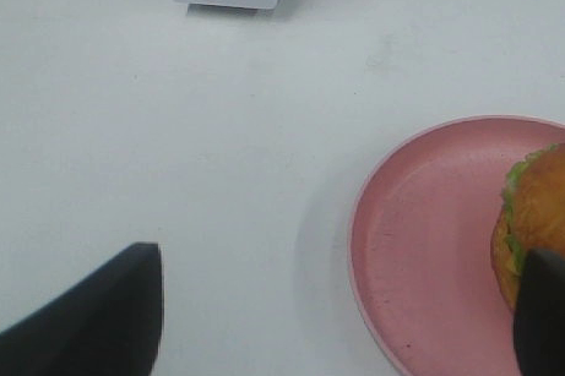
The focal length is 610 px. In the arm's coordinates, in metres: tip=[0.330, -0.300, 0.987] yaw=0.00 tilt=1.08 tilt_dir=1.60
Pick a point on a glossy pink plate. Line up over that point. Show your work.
Glossy pink plate: at (424, 250)
Spot straight below the gripper: below the image
Offset right in the image ≈ 0.039 m
Offset up in the image ≈ 0.146 m
Image right, in the arm's axes = (cos(yaw), sin(yaw)) = (cos(0.00), sin(0.00)) = (1.000, 0.000)
Image up, in the arm's axes = (-sin(yaw), cos(yaw)) = (0.000, 1.000)
Move = offset right × image right + offset up × image up = 0.039 × (1.000, 0.000) + 0.146 × (0.000, 1.000) = (0.039, 0.146) m
Target = tip + move = (0.330, -0.300) + (0.039, 0.146) = (0.369, -0.154) m
Distance to move = √(0.039² + 0.146²) = 0.151 m
Already lined up (within 0.02 m)? 0.151 ≥ 0.02, so no
